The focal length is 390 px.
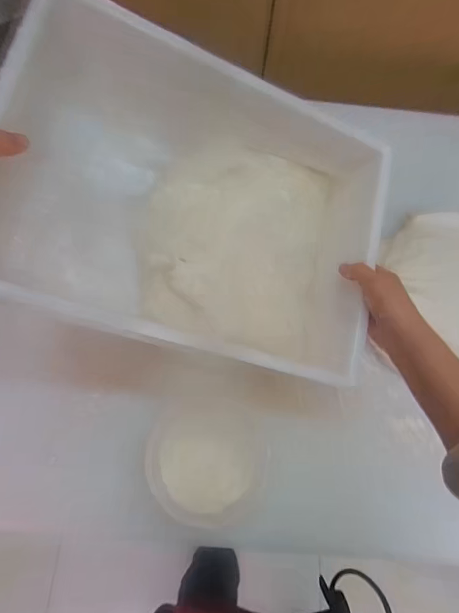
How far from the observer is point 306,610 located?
1.513ft

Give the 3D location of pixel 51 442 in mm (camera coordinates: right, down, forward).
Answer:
(-224, 171, 487)

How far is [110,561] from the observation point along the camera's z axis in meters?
0.507

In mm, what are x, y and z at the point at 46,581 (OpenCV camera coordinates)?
(-216, 324, 458)

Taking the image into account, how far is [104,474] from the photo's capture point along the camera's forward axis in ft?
1.740

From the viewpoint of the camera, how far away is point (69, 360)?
503 millimetres

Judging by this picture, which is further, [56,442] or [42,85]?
[56,442]

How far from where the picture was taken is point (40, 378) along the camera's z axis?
1.554 ft

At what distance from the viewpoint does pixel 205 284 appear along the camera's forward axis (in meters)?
0.453

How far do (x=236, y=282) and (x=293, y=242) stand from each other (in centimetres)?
9.5

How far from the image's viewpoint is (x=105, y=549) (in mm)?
508

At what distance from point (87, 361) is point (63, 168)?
246 mm

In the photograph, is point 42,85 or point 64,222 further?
point 64,222

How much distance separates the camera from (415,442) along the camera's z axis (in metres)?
0.546

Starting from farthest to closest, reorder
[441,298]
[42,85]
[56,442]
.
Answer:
[441,298] > [56,442] > [42,85]

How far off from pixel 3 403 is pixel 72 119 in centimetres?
32.8

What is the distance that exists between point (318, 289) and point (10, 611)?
50.7 cm

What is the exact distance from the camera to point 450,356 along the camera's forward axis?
1.209ft

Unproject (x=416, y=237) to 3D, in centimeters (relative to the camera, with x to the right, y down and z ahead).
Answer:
(30.7, -11.3, 63.6)

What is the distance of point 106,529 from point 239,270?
15.23 inches

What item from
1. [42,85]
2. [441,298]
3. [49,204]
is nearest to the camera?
[42,85]

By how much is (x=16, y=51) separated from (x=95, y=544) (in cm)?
55.9

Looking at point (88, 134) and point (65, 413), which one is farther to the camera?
point (65, 413)
